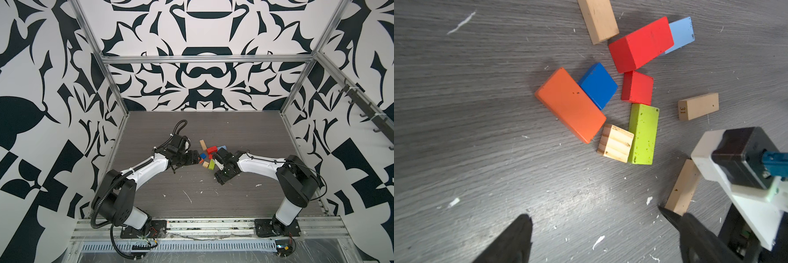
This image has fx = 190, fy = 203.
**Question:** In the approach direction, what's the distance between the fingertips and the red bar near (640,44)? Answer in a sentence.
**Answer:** Along the tool axis, the red bar near (640,44) sits beyond the tool tip by 125 mm.

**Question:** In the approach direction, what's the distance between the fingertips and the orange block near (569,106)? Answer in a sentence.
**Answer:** Along the tool axis, the orange block near (569,106) sits beyond the tool tip by 84 mm.

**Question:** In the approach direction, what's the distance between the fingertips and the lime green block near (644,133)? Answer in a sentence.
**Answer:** Along the tool axis, the lime green block near (644,133) sits beyond the tool tip by 113 mm.

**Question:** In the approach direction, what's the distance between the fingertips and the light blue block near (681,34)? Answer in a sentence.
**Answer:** Along the tool axis, the light blue block near (681,34) sits beyond the tool tip by 183 mm.

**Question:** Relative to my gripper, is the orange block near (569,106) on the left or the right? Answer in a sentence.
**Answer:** Measured against the claw, the orange block near (569,106) lies left.

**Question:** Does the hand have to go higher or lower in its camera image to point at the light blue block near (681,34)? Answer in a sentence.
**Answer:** Seen from the hand camera, aiming at the light blue block near (681,34) calls for a shift up.

